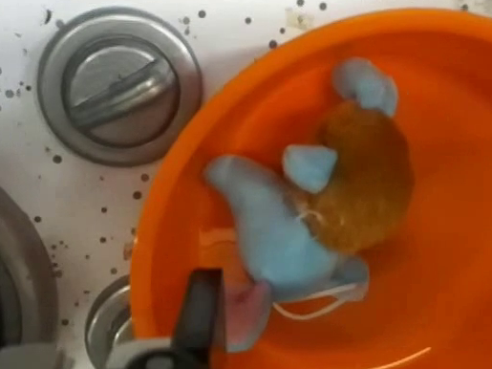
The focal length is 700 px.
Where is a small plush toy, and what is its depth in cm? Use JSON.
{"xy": [314, 215], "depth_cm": 23.8}
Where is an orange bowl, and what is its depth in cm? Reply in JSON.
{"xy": [438, 363], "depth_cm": 28.0}
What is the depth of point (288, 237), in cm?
23.6
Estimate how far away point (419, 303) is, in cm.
28.5
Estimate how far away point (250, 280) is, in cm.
25.0
